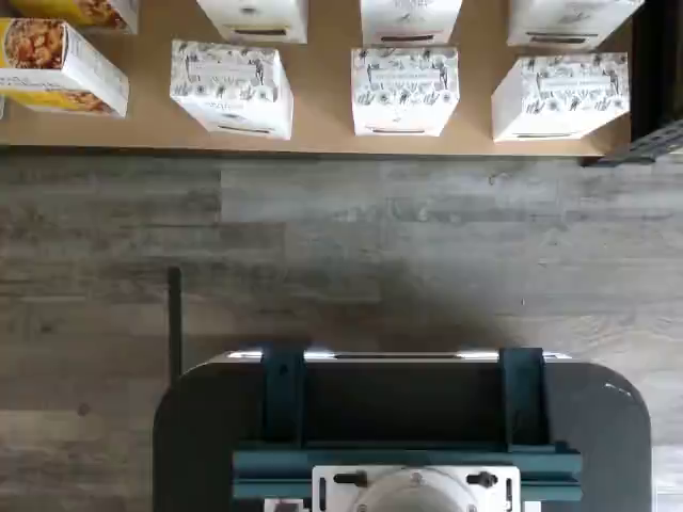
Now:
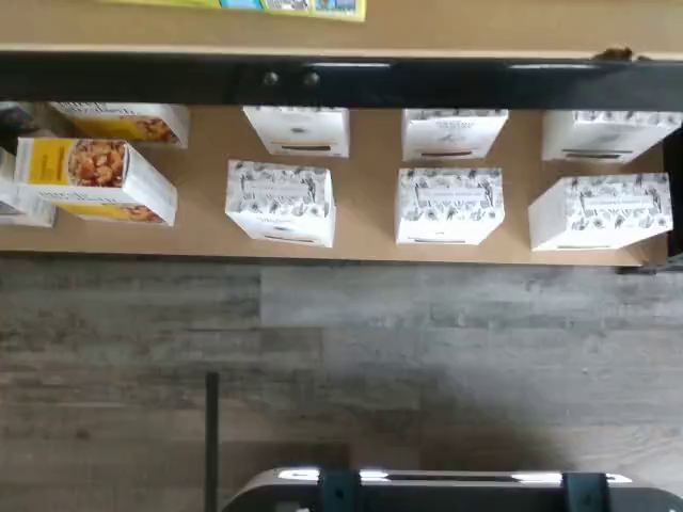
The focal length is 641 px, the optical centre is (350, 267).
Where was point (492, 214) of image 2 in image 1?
[446, 98]
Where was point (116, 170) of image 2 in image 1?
[55, 51]
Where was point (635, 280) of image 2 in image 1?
[599, 172]
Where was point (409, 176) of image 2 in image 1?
[361, 57]
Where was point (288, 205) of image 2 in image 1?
[235, 88]
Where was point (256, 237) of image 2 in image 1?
[212, 129]
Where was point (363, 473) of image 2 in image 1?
[310, 352]
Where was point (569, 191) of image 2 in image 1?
[525, 72]
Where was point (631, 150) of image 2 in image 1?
[596, 33]
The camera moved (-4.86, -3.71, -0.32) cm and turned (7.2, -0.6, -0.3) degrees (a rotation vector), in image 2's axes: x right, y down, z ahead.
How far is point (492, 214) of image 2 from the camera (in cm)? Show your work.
Match in image 1: (446, 98)
Lens distortion: small
Without the rotation = (446, 98) rotated by (-7.2, 0.6, 0.3) degrees = (451, 182)
Parallax in x = 451 - 492 = -41 px
Pixels from centre = 451 - 350 = 101 px
Depth = (focal length * move right - pixels from centre * move ahead) / parallax = (641 * (-4.86) - 101 * (-0.32)) / (-41) = (-3115.26 - (-32.32)) / (-41) = -3082.94 / (-41) = 75.2 cm
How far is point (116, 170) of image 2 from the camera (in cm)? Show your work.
Match in image 1: (55, 51)
Lens distortion: small
Without the rotation = (55, 51) rotated by (-7.2, 0.6, 0.3) degrees = (74, 137)
Parallax in x = 74 - 116 = -42 px
Pixels from centre = 74 - 350 = -276 px
Depth = (focal length * move right - pixels from centre * move ahead) / parallax = (641 * (-4.86) - (-276) * (-0.32)) / (-42) = (-3115.26 - 88.32) / (-42) = -3203.58 / (-42) = 76.3 cm
